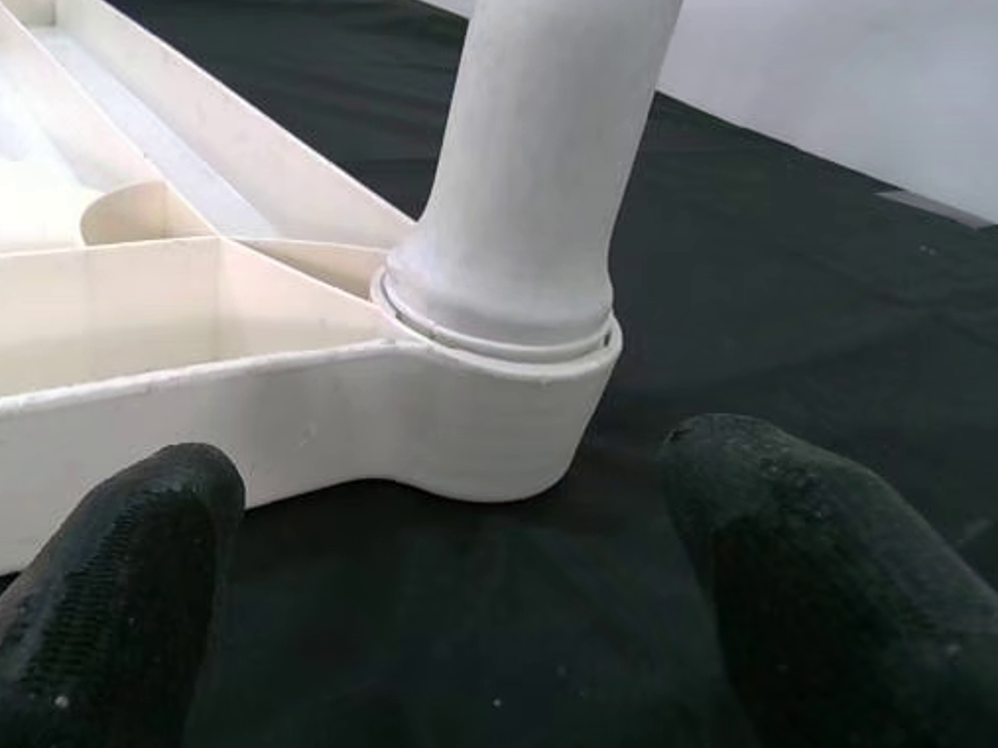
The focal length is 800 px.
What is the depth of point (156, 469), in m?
0.089
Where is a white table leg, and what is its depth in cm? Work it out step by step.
Location: (499, 274)
Edge pixels: (455, 97), (637, 142)
Size in pixels = sqrt((637 - 455)^2 + (142 - 97)^2) = 187 px
Real size ≈ 3.4 cm
Distance from the camera = focal length * real size / size in pixels = 800 * 3.4 / 187 = 14.5 cm
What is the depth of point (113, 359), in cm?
17.7
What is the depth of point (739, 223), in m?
0.395
